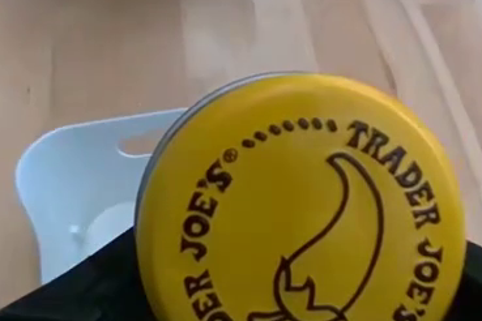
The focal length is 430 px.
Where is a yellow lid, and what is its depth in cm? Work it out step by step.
Position in the image: (301, 219)
Edge pixels: (137, 230), (463, 230)
Size in pixels = 463 − 137 = 326 px
True size ≈ 5.2 cm
Distance from the camera = focal length × true size ÷ size in pixels = 430 × 5.2 ÷ 326 = 6.9 cm
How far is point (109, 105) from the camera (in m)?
0.285
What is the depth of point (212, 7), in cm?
33.0
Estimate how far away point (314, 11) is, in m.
0.331
